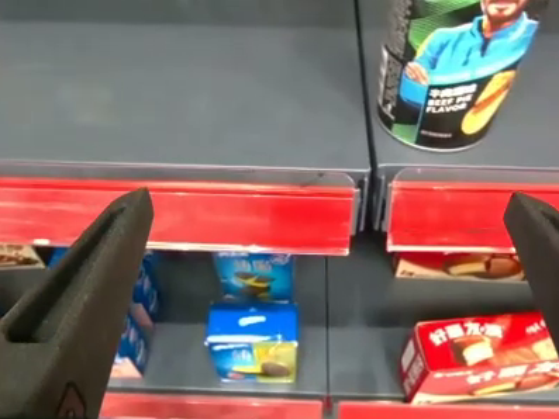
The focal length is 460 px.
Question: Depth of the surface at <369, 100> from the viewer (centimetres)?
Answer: roughly 28.6 cm

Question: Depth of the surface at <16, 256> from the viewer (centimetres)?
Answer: roughly 64.5 cm

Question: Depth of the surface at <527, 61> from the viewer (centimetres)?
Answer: roughly 30.6 cm

